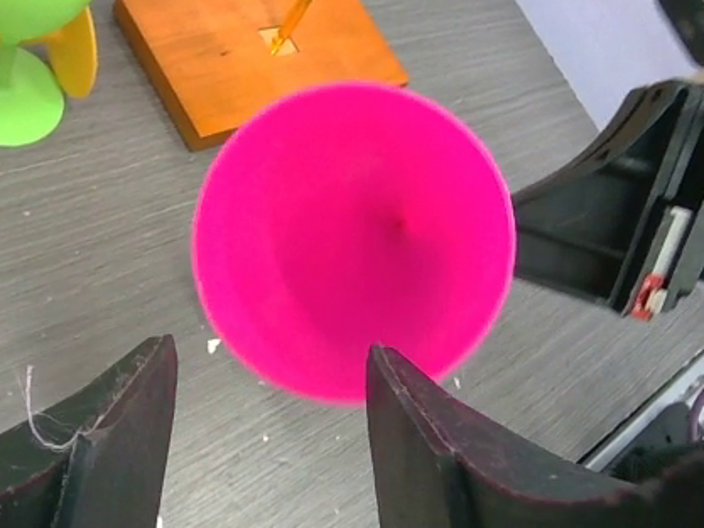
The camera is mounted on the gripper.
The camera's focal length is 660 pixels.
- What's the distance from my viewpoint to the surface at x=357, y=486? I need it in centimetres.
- 40.1cm
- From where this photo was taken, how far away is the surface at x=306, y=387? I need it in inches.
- 7.1in
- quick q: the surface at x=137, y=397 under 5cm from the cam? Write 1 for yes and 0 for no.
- 0
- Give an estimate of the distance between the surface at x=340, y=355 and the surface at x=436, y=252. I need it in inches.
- 1.5in
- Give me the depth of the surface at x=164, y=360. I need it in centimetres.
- 12.8cm
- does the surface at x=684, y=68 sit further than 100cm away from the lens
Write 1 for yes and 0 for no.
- 0
